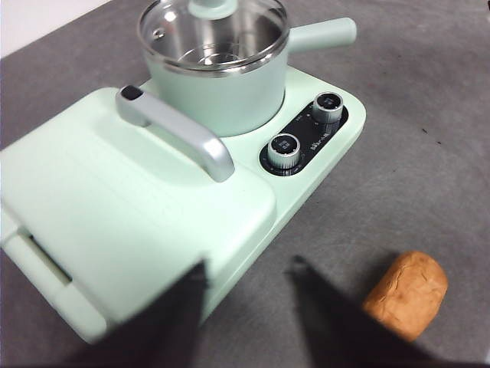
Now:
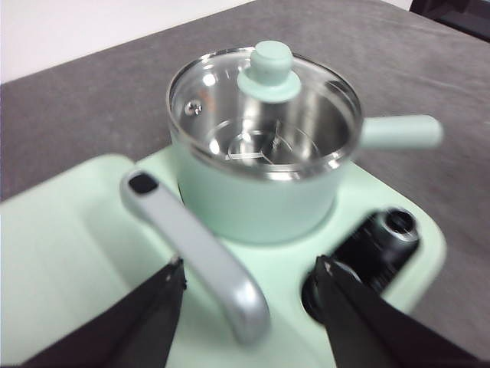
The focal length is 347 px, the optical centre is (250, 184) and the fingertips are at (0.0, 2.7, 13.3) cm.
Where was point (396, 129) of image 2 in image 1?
[322, 32]
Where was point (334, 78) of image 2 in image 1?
out of view
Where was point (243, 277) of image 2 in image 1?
[210, 135]
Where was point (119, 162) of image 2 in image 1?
[112, 90]
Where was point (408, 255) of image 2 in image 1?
[338, 125]
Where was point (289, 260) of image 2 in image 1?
[250, 140]
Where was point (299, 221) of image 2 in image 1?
[255, 110]
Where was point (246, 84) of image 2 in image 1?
[195, 10]
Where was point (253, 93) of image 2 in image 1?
[202, 15]
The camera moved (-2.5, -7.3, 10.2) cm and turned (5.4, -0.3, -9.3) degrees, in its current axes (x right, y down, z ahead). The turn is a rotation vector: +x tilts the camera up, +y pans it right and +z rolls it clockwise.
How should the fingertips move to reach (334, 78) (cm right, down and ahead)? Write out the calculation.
Same point in image 1: out of view, so can't triangulate
Depth ≈ 29.9 cm
Right of the camera = (x - centre x) * depth / focal length = (334 - 250) * 29.9 / 347 = 7.2 cm
Down from the camera = (y - centre y) * depth / focal length = (78 - 184) * 29.9 / 347 = -9.1 cm
Offset = (right, down, depth) - fingertips = (7.2, -9.1, 29.9) - (0.0, 2.7, 13.3) = (7.2, -11.8, 16.6) cm
Would the fingertips close on that exact spot? no
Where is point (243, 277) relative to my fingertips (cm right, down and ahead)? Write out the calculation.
Same point in image 1: (210, 135)
Lens distortion: small
With the camera's turn undone = (210, 135) rotated by (-5.4, 0.3, 9.3) degrees = (218, 162)
Disparity in y = 162 - 277 = -115 px
Pixels from centre = 162 - 184 = -22 px
Depth = (focal length * move down - pixels from centre * move ahead) / disparity = (347 * (-7.3) - (-22) * 10.2) / (-115) = (-2533.1 - (-224.4)) / (-115) = -2308.7 / (-115) = 20.1 cm
Right of the camera = (x - centre x) * depth / focal length = (243 - 250) * 20.1 / 347 = -0.4 cm
Down from the camera = (y - centre y) * depth / focal length = (277 - 184) * 20.1 / 347 = 5.4 cm
Offset = (right, down, depth) - fingertips = (-0.4, 5.4, 20.1) - (0.0, 2.7, 13.3) = (-0.4, 2.7, 6.8) cm
Would the fingertips close on that exact spot? no
